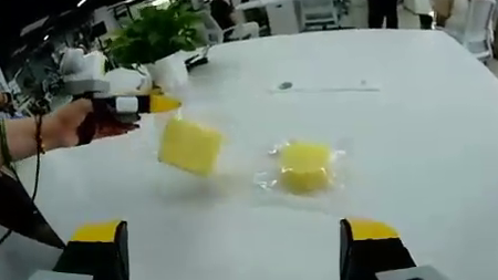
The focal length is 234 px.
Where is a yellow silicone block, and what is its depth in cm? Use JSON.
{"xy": [190, 145], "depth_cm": 35.8}
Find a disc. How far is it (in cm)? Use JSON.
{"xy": [285, 85], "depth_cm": 63.0}
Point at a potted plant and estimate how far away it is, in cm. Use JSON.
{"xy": [168, 48], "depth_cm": 77.4}
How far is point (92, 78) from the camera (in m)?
0.290
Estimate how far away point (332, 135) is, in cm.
40.8
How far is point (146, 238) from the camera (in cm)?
32.1
